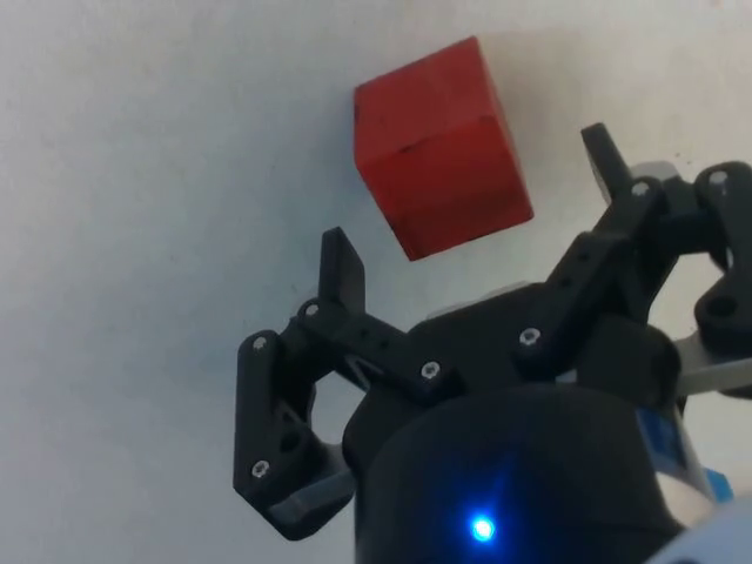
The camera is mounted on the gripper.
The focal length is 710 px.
- Planning a pinch grasp on the red cube at (441,148): how wide is it? Tell me briefly.
- The span of the red cube at (441,148) from edge to edge is 4.8 centimetres.
- Guess how far the red cube at (441,148) is from the lens. Tell me briefly.
- From where the picture was taken, the red cube at (441,148) is about 22.2 centimetres away.
